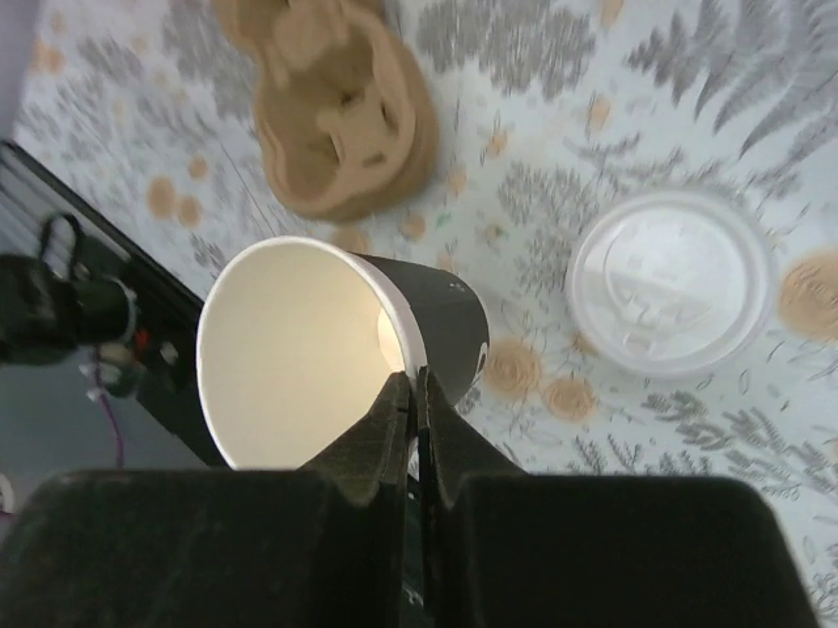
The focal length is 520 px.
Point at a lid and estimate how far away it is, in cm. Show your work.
Position in the image: (673, 278)
Edges: (594, 344), (748, 221)
Span in the image = sqrt((748 - 594)**2 + (344 - 221)**2) = 197 px
Real span ~ 9.0 cm
Distance = focal length * real span / span in the image = 520 * 9.0 / 197 = 23.8 cm
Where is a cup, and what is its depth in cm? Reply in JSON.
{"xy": [307, 326], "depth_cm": 20.4}
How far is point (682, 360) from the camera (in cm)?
24.5
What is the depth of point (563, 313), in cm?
31.2
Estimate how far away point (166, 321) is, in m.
0.477
